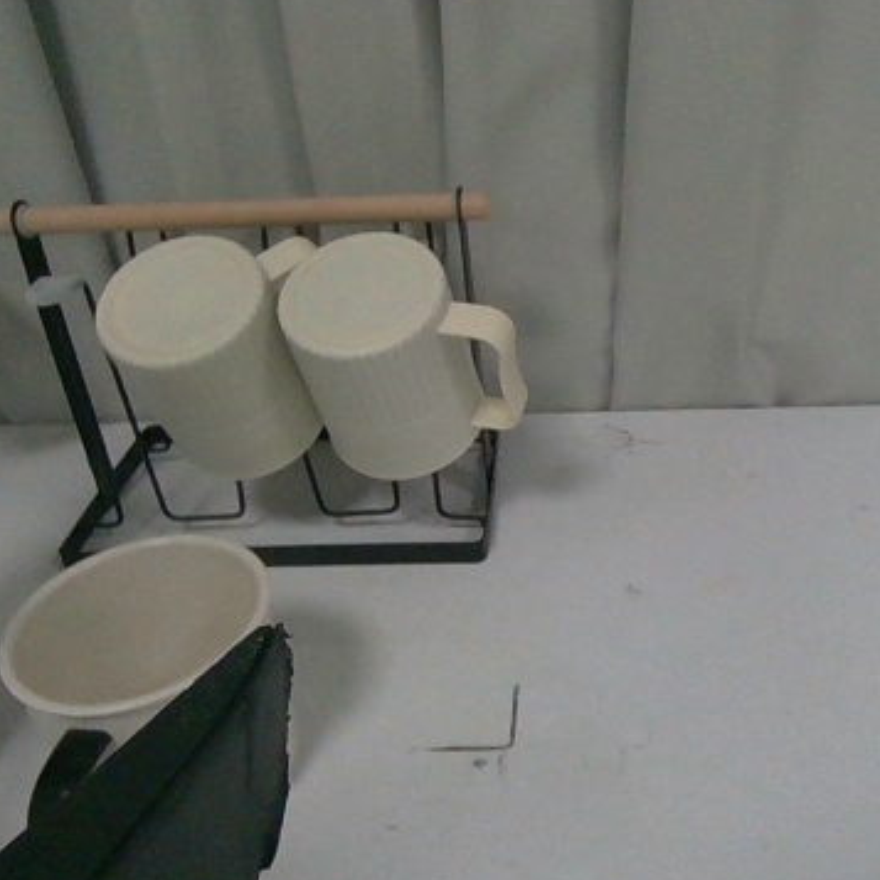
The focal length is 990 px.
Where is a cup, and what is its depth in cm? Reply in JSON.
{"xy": [380, 336], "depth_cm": 41.4}
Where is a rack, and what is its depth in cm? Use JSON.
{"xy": [440, 521], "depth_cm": 53.5}
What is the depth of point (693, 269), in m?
0.57
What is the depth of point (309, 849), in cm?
37.1
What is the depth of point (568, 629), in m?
0.47
